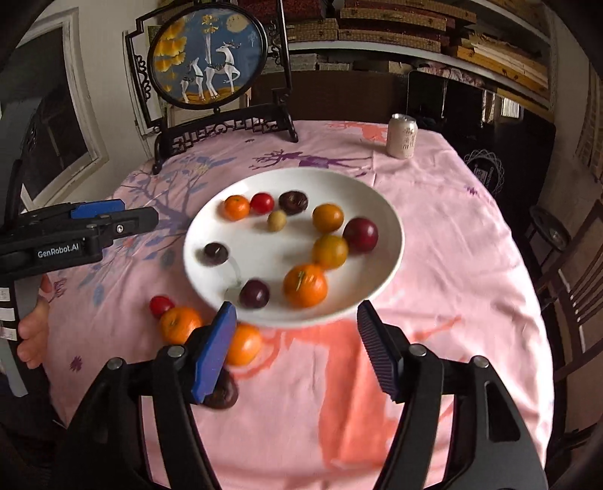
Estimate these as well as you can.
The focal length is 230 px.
dist point (x=267, y=394) to the tangerine seen at (x=179, y=324): 101 mm
white plate position in the image: (x=388, y=226)
drink can position in the image: (x=402, y=136)
